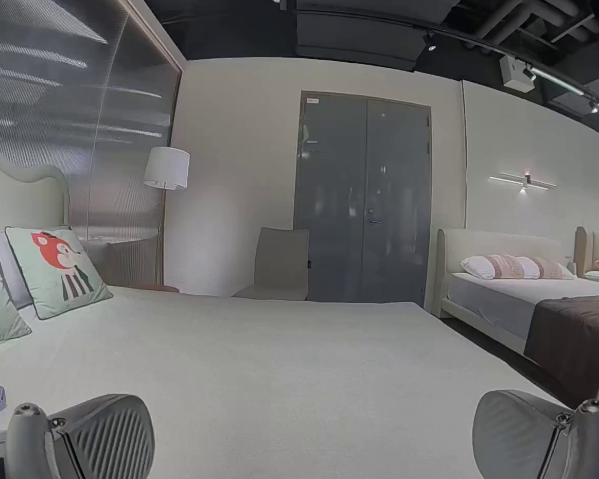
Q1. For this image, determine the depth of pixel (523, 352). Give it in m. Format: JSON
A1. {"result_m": 1.41}

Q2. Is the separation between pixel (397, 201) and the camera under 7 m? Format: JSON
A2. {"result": true}

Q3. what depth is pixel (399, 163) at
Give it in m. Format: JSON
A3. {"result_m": 2.92}

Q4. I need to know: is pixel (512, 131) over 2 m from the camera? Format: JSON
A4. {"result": true}

